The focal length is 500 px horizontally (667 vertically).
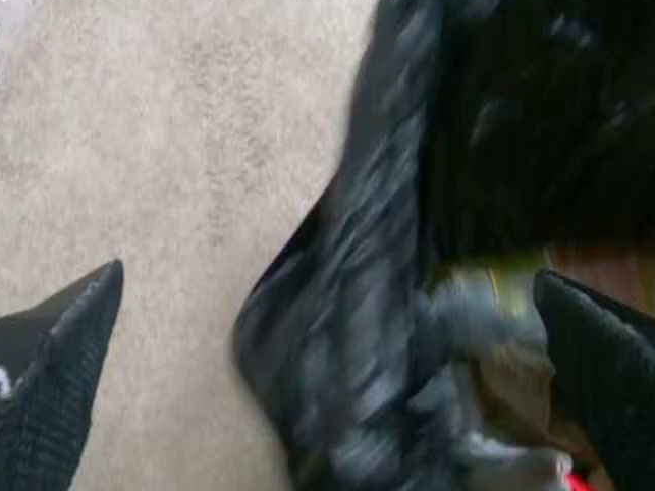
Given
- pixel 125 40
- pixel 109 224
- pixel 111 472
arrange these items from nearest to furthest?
pixel 111 472 → pixel 109 224 → pixel 125 40

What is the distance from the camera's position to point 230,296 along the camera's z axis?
412 mm

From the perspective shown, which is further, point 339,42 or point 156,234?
point 339,42

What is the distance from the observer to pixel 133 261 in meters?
0.413

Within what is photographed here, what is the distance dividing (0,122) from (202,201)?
0.688 feet

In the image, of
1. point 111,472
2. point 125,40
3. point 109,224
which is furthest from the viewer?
point 125,40

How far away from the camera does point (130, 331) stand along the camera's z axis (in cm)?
39.0

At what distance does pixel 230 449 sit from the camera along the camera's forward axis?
36.6 cm

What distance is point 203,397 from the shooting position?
37.8 cm

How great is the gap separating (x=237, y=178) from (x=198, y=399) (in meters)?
0.159

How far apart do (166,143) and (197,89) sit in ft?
0.186

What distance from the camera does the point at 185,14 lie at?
1.731 feet

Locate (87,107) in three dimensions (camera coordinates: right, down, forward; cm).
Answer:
(-23.4, -10.1, 46.8)

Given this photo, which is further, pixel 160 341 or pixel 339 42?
pixel 339 42

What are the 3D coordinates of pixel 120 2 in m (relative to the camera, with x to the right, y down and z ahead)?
(-0.223, -0.196, 0.525)

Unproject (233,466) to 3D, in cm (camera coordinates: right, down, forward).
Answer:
(-7.1, 12.4, 36.1)

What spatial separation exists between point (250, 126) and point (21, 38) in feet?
0.829

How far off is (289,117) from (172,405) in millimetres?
235

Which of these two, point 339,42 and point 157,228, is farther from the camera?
point 339,42

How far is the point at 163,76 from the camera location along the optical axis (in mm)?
492

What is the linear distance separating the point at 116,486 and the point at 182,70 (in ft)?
1.006

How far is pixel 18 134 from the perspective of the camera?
1.472ft

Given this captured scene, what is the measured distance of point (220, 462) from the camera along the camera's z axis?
0.360 meters
